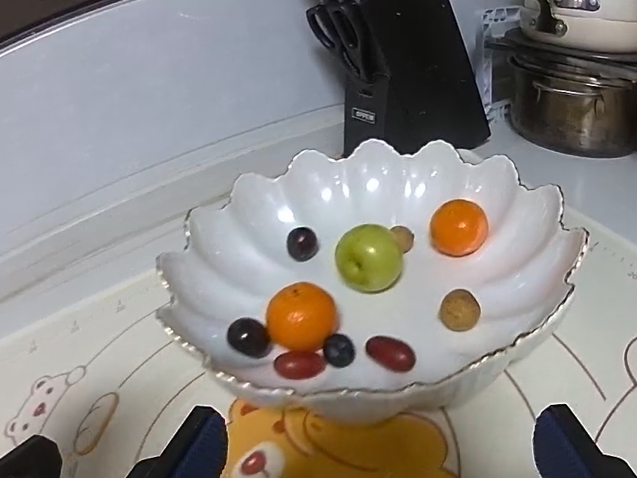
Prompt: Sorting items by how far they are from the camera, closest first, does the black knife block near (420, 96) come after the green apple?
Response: Yes

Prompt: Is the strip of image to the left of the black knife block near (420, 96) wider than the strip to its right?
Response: Yes

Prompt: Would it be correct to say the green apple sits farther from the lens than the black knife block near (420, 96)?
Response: No

